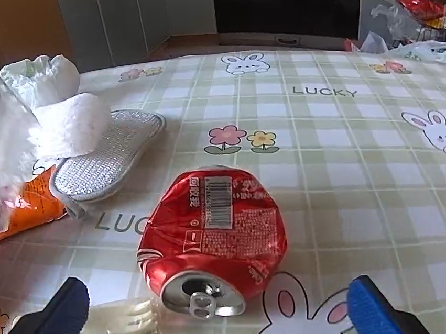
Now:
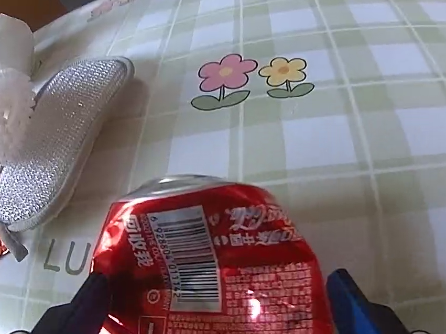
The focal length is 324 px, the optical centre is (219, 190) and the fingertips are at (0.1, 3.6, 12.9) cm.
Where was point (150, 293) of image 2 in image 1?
[193, 221]
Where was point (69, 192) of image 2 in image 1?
[123, 183]
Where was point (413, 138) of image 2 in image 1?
[333, 178]
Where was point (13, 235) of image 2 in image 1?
[76, 202]
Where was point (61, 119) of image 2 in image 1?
[116, 140]
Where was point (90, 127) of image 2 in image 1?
[139, 148]
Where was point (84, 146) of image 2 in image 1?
[135, 158]
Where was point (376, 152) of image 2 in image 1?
[310, 183]
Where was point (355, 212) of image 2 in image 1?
[295, 208]
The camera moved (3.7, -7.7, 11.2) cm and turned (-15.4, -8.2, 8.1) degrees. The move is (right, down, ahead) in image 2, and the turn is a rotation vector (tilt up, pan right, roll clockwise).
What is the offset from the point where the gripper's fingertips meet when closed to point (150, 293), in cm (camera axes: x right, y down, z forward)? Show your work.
Same point in image 1: (193, 221)
Lens distortion: small
Corrected for the turn = (193, 221) rotated by (15.4, 8.2, -8.1) degrees = (238, 133)
Disparity in y = 133 - 293 = -160 px
Pixels from centre = 133 - 190 = -57 px
Depth = (focal length · move down - pixels from centre · move ahead) / disparity = (324 · (-7.7) - (-57) · 11.2) / (-160) = (-2494.8 - (-638.4)) / (-160) = -1856.4 / (-160) = 11.6 cm
Right of the camera ≈ -2.6 cm
Down from the camera ≈ 3.9 cm
Offset = (right, down, depth) - fingertips = (-2.6, 3.9, 11.6) - (0.1, 3.6, 12.9) = (-2.7, 0.3, -1.3) cm
Is that point where the fingertips would close? maybe
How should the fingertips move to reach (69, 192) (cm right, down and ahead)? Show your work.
Same point in image 1: (123, 183)
Lens distortion: too large to triangulate
Depth by eye ≈ 17.7 cm
Right of the camera ≈ -8.9 cm
Down from the camera ≈ 0.1 cm
Offset = (right, down, depth) - fingertips = (-8.9, 0.1, 17.7) - (0.1, 3.6, 12.9) = (-9.0, -3.5, 4.8) cm
Is that point where the fingertips would close? no
